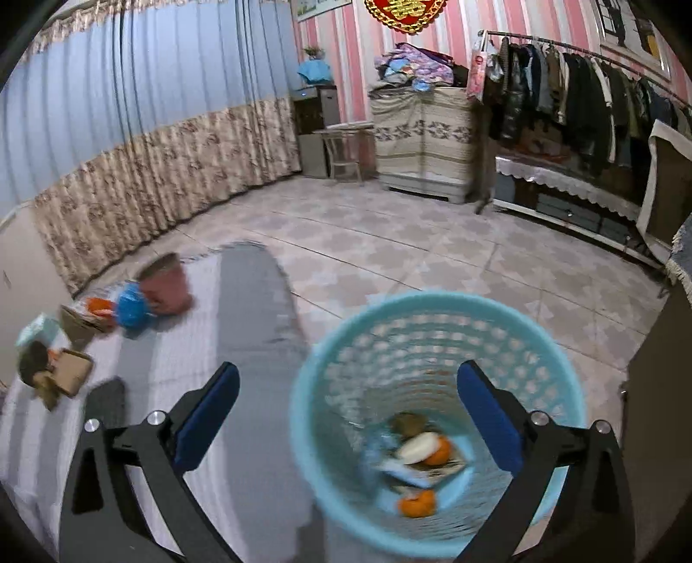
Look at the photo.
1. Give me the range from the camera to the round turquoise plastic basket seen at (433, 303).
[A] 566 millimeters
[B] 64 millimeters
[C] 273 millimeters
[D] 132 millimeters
C
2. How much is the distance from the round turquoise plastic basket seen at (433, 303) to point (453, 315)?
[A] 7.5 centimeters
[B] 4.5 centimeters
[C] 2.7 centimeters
C
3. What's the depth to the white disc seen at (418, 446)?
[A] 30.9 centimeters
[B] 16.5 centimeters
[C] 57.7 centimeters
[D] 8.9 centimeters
A
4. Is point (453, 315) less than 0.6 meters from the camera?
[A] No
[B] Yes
B
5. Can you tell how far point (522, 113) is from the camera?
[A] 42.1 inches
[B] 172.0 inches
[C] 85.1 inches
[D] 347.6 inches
A
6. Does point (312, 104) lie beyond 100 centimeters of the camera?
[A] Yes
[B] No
A
